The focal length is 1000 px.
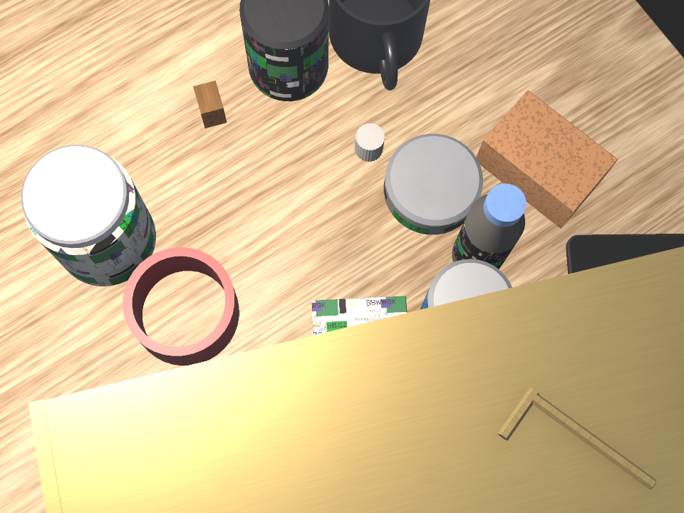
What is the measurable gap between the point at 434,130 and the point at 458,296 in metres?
0.222

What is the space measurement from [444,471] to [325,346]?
0.089 meters

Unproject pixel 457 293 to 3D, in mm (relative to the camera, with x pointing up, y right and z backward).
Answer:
(-28, 86, -746)

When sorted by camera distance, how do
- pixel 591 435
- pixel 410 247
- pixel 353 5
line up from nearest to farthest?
pixel 591 435 → pixel 410 247 → pixel 353 5

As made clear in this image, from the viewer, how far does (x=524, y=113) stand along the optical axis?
34.03 inches

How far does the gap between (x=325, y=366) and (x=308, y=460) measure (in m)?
0.049

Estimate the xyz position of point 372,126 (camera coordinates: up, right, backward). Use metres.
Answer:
(0.115, 0.027, -0.882)

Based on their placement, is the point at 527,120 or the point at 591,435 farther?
the point at 527,120

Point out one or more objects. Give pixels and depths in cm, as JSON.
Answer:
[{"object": "hex key", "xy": [576, 431], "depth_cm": 51.1}]

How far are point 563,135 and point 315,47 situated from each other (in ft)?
0.740

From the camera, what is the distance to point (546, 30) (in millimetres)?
942

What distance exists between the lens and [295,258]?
878 mm

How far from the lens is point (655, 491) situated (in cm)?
50.9

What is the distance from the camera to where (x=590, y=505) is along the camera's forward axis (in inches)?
19.94

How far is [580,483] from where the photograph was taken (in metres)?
0.509

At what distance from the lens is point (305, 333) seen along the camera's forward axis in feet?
2.822

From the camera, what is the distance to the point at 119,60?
926 mm

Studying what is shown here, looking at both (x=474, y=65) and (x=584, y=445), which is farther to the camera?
(x=474, y=65)
